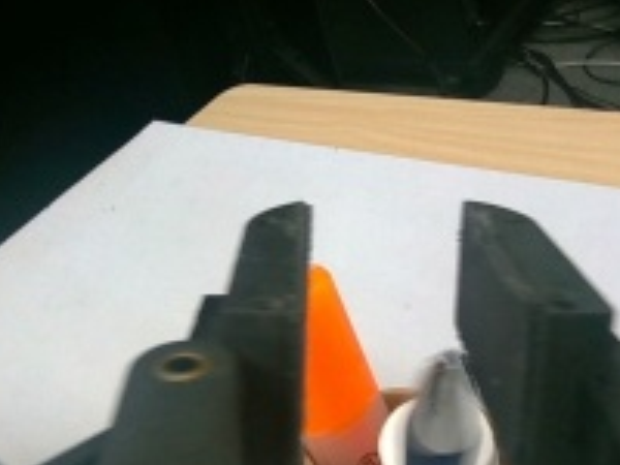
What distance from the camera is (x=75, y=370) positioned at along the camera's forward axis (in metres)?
0.368

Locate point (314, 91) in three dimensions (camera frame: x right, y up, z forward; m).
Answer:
(0.004, 0.122, 0.579)

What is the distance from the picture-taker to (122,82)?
4.094 feet

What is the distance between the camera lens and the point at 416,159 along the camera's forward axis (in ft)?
1.361

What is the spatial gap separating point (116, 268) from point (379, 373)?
0.204 meters

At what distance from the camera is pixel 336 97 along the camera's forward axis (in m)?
0.558

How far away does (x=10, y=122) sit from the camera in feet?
3.540

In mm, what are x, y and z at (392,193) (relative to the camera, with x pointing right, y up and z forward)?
(49, 23, 398)

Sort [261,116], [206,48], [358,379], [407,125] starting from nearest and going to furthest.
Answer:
[358,379], [407,125], [261,116], [206,48]

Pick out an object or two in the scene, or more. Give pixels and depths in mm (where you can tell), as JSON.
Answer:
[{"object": "blue-and-white pen", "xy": [432, 463]}, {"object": "orange marker", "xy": [342, 361], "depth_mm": 169}]

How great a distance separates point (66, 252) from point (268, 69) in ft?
3.650

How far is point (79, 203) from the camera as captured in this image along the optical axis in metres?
0.513

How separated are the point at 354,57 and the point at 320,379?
145.9cm

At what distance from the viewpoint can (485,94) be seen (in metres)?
1.622

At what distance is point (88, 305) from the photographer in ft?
1.346

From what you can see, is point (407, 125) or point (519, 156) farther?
point (407, 125)

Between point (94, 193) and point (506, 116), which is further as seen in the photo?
point (94, 193)

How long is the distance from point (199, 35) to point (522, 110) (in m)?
1.056
